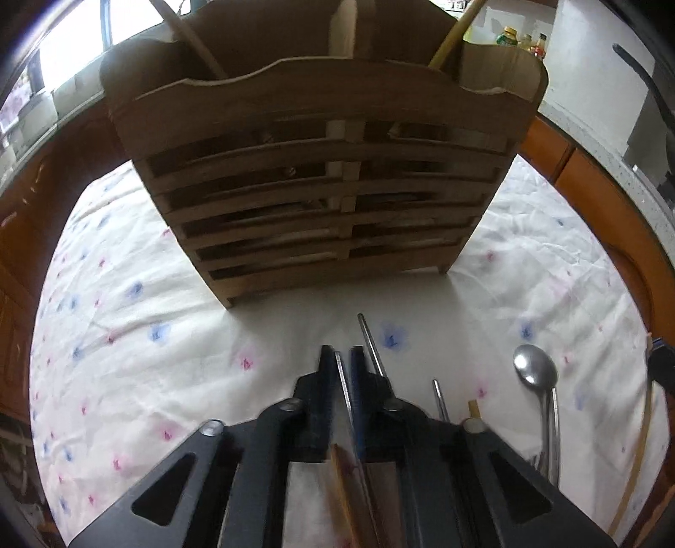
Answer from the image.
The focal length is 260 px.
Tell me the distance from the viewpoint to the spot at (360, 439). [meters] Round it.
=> 0.07 metres
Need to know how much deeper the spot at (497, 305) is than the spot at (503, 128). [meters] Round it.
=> 0.06 metres
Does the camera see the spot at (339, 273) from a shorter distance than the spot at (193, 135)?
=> no
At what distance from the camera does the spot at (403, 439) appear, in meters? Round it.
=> 0.07 metres
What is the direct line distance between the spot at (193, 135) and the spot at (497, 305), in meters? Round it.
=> 0.16 metres
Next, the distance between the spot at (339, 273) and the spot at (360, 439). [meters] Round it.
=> 0.09 metres
